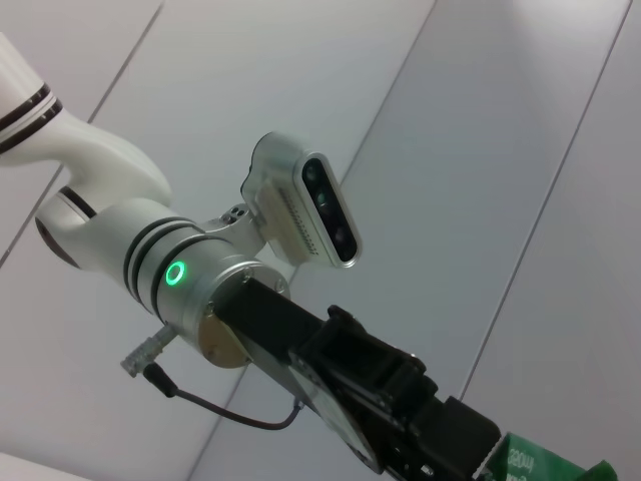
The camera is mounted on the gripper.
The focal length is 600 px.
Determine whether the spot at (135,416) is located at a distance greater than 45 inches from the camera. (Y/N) N
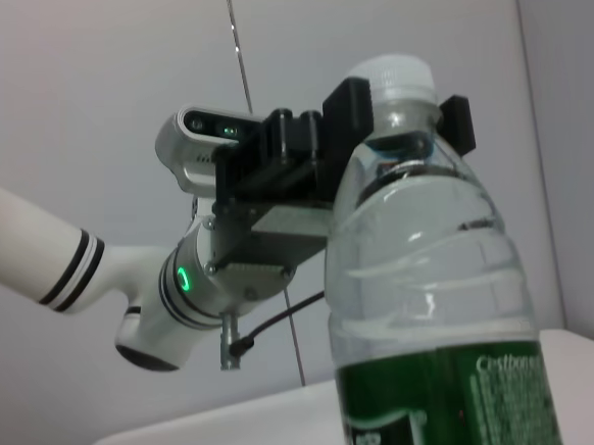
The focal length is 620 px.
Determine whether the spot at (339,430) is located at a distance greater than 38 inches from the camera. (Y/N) N
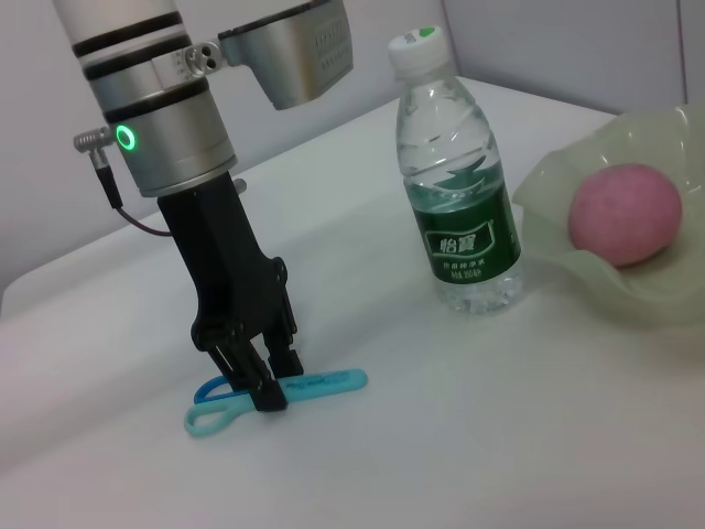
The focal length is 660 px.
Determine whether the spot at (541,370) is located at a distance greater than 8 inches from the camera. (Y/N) Y
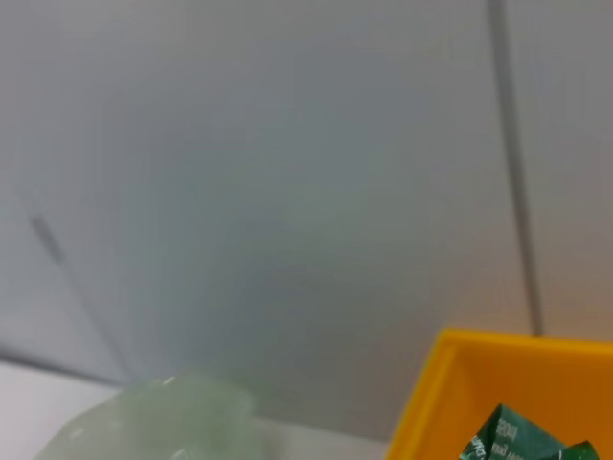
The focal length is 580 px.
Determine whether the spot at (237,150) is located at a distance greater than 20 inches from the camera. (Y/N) N
